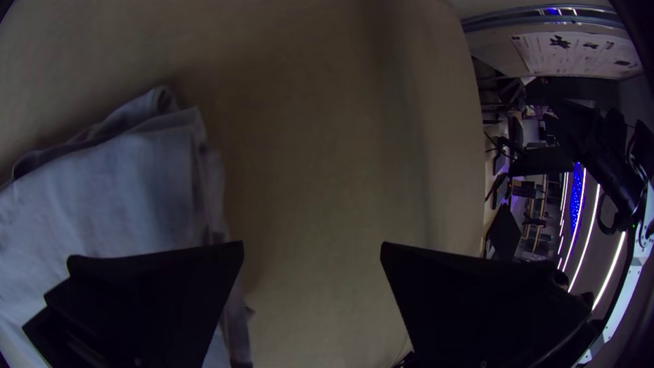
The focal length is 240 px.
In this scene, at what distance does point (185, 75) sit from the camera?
14.7cm

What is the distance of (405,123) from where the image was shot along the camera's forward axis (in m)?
0.282

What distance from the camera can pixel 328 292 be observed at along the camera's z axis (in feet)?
0.807

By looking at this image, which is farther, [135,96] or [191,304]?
[135,96]

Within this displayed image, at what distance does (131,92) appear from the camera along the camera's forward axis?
0.413 feet

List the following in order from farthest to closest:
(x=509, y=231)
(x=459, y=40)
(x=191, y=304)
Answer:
1. (x=509, y=231)
2. (x=459, y=40)
3. (x=191, y=304)

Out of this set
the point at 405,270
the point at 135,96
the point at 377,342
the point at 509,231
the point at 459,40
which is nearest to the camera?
the point at 405,270

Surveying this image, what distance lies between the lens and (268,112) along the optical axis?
18.7 cm

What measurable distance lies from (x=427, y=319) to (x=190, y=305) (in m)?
0.078

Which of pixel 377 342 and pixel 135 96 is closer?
pixel 135 96

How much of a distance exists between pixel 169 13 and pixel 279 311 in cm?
29.7

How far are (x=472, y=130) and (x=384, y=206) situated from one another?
0.331 m

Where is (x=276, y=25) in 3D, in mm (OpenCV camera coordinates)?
(-33, -148, 178)

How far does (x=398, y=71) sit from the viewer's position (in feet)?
0.875

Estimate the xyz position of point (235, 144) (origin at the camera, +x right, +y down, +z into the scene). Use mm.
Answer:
(-60, -33, 176)

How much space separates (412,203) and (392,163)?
0.075 m

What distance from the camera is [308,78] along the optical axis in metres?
0.203

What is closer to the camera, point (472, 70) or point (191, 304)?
point (191, 304)

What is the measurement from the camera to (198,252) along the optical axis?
0.228ft

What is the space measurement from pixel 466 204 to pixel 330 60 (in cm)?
41.6

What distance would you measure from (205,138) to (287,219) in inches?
3.94

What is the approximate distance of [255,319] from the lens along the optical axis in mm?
203

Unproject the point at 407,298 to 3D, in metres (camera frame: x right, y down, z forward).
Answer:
(0.037, 0.043, 0.079)
